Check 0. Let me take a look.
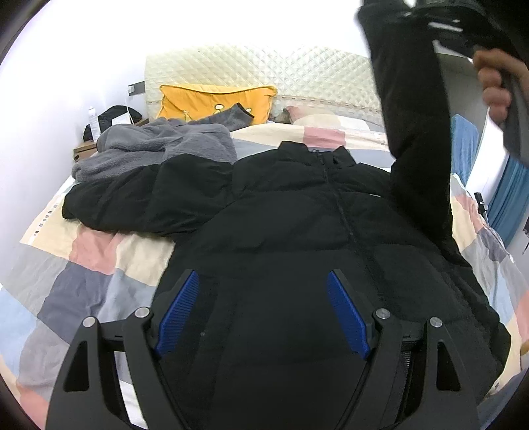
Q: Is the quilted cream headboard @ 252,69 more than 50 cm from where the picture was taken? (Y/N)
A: Y.
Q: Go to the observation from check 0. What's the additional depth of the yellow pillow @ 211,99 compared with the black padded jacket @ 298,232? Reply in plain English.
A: The yellow pillow @ 211,99 sits 58.4 cm further back.
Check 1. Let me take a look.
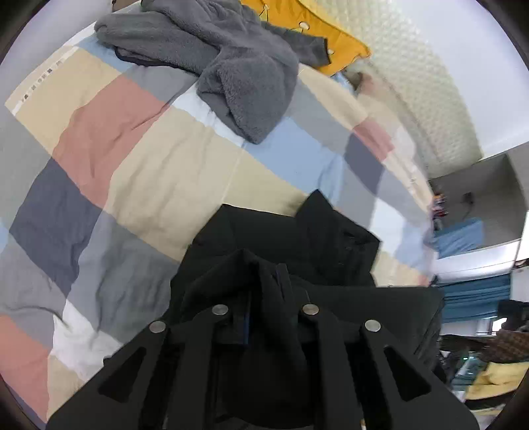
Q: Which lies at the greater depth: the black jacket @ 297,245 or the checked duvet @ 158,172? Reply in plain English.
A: The black jacket, it's more distant.
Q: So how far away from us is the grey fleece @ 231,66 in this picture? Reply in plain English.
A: Roughly 30.4 cm.
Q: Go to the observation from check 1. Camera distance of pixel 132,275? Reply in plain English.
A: Somewhere near 21.2 cm.
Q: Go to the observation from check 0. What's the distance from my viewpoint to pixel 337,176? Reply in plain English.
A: Roughly 44.4 cm.
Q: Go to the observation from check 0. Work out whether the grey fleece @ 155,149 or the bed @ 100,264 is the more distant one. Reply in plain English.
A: I'd go with the grey fleece.
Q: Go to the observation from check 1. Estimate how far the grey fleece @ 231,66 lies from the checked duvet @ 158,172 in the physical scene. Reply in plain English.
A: About 24.0 cm.
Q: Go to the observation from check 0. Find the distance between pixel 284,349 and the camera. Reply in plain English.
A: Looks like 16.5 cm.
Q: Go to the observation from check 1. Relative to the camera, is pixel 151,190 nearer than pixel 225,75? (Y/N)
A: Y.
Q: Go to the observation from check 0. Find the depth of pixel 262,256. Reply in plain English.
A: The camera is 28.0 cm from pixel 262,256.
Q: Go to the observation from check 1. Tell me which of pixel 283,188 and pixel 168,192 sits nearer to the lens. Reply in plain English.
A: Pixel 168,192 sits closer.
